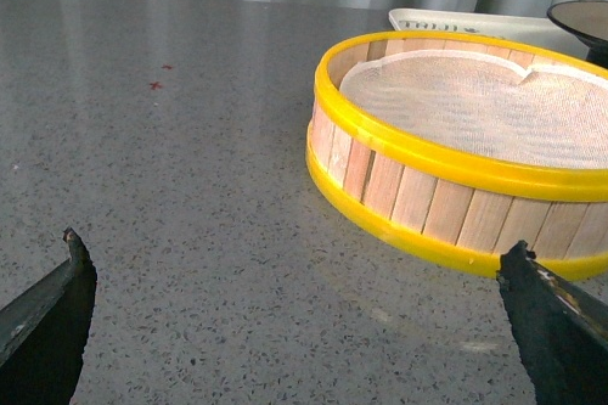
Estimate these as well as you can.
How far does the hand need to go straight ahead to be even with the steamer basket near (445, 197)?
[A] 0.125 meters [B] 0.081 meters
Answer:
[A] 0.125 meters
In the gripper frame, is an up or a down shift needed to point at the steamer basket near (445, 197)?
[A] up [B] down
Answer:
[B] down
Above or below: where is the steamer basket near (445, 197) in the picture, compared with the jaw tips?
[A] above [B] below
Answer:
[A] above
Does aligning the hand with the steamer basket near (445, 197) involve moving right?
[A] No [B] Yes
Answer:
[B] Yes
